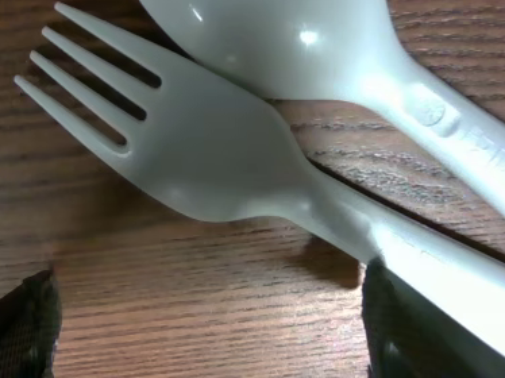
To get the tool pointing straight at the white fork, which way do I go and by how much? Roughly is fine. Write numbers in words. Zero centimetres to the right; three centimetres up
